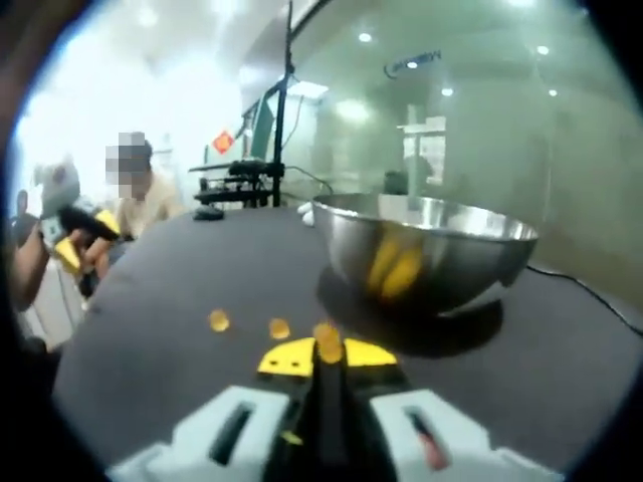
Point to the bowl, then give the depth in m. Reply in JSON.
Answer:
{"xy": [422, 251], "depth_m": 0.086}

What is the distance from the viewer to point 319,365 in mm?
115

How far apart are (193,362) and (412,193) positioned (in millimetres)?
646

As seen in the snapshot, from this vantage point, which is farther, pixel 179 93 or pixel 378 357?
pixel 179 93

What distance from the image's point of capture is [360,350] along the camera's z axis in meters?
0.097

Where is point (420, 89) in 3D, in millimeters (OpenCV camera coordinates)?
(268, -454, 465)

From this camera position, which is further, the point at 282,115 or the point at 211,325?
the point at 282,115

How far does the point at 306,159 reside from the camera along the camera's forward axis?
3.782ft

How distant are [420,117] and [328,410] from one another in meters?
0.670

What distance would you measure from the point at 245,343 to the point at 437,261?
0.130 meters

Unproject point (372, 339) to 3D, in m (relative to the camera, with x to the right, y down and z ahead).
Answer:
(0.030, 0.070, 0.138)

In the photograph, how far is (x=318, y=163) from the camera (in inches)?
41.33

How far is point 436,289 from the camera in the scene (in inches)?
3.67

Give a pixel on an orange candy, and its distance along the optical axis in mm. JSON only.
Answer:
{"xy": [329, 344], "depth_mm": 127}

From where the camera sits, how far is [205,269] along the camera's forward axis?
8.97 inches

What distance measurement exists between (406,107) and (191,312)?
28.02 inches

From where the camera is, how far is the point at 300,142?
3.888ft

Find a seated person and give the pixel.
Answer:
(141, 202)

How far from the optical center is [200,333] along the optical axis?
0.126m
